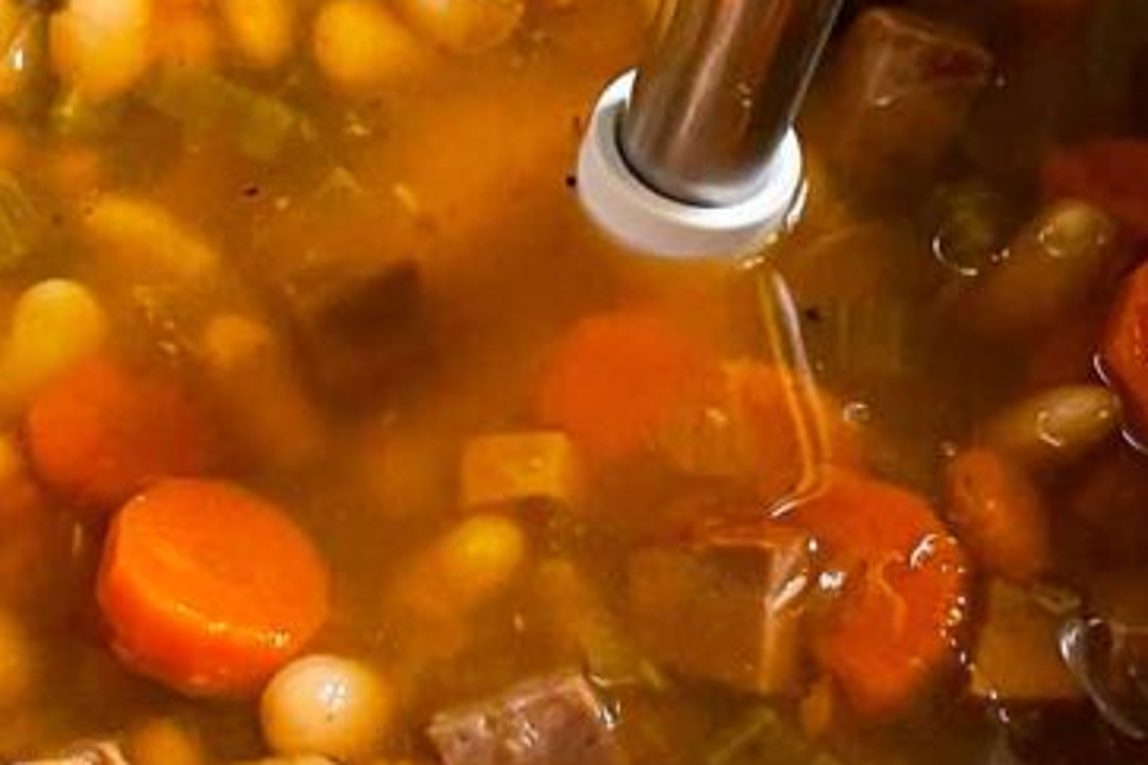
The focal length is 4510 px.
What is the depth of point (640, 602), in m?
0.395
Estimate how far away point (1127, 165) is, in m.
0.425
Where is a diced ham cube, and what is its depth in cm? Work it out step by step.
Pixel: (539, 753)
Edges: (434, 744), (627, 763)
Size in the image = sqrt((627 - 434)^2 + (763 - 744)^2) = 194 px
Real size ≈ 1.7 cm
Depth = focal length * real size / size in the image = 4510 * 1.7 / 194 = 39.5 cm
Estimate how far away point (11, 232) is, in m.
0.410
